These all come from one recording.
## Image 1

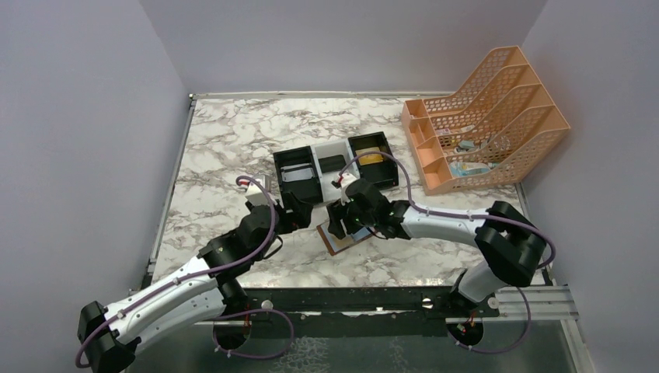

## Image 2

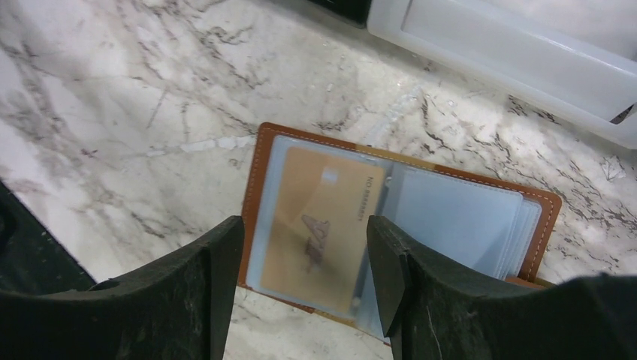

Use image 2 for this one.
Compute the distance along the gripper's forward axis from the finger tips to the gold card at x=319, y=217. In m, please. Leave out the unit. 0.018
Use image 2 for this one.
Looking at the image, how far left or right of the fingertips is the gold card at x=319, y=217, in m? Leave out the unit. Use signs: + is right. 0.006
